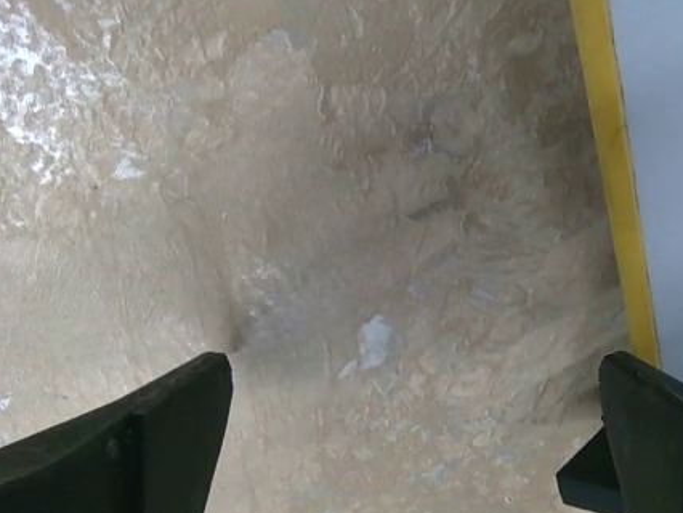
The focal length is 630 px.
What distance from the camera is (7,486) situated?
0.08 meters

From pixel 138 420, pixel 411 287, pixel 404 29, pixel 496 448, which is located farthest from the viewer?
pixel 496 448

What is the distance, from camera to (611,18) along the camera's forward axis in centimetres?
9.6

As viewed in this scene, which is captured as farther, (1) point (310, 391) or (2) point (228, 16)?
(1) point (310, 391)

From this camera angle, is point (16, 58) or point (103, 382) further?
point (103, 382)

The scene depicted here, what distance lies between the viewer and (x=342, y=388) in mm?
167

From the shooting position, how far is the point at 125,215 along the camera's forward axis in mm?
142

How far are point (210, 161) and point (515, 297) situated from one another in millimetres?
79

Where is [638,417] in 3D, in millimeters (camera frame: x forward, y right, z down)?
(118, 59, 32)

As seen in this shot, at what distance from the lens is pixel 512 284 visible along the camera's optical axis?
0.15 metres

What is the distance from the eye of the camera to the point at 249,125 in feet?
0.44

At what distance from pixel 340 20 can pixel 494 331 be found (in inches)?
3.30

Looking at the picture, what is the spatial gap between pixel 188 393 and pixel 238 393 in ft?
0.14

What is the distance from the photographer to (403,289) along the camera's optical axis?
0.15 m

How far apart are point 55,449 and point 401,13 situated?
9.6 cm

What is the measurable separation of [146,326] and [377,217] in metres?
0.06

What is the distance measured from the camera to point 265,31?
0.412 ft

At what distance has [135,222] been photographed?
0.468 feet

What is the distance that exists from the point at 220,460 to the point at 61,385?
0.04m

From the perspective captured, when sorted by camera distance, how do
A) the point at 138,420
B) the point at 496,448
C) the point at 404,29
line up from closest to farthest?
the point at 138,420 < the point at 404,29 < the point at 496,448

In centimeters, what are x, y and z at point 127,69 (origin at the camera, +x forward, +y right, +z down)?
(12.8, -4.0, -3.5)

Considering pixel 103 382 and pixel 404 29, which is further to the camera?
pixel 103 382

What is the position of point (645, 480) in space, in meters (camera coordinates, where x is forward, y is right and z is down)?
(0.114, 0.059, 0.044)
